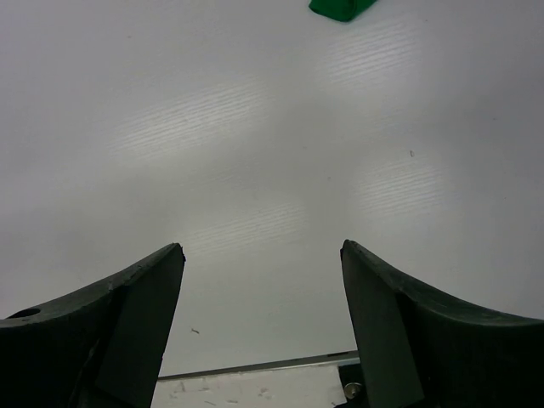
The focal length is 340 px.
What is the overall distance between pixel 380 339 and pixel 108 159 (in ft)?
1.332

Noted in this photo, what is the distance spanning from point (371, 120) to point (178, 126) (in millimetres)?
217

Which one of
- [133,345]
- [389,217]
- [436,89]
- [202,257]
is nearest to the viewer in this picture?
[133,345]

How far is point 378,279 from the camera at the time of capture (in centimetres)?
10.1

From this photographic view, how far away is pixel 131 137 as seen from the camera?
0.402 metres

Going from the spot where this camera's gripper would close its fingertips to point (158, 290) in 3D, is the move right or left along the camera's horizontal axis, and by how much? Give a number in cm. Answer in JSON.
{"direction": "left", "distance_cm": 3.6}

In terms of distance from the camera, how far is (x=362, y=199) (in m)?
0.385

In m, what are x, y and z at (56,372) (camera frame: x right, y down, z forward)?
(-0.042, 0.032, 0.064)

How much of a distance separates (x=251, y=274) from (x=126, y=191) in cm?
19.0

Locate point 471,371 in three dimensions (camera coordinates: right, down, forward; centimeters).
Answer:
(3.3, 2.8, 5.6)

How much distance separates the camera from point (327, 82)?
1.160 ft

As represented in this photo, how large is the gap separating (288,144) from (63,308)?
0.320 meters

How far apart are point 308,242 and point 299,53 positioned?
0.213m

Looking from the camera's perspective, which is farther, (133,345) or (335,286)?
(335,286)

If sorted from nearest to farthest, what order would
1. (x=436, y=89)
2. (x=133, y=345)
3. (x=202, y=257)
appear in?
(x=133, y=345)
(x=436, y=89)
(x=202, y=257)

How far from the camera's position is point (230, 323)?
46.3 cm

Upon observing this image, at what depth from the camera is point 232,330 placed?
1.529 ft

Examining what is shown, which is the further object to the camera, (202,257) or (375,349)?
(202,257)

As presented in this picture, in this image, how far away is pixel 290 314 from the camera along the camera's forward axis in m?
0.445

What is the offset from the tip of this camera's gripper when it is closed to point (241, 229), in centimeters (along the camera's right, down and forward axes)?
(-3.4, 0.9, 26.8)

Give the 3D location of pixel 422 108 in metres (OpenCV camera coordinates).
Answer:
(0.155, -0.102, 0.347)

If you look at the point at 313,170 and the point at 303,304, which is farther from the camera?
the point at 303,304

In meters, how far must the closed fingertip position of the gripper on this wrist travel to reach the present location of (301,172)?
0.246

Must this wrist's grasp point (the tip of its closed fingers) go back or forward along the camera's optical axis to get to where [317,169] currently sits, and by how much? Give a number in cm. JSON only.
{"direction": "forward", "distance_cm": 23.3}

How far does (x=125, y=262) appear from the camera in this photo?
0.456m

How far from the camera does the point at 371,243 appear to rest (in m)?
0.399

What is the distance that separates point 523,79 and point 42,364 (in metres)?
0.421
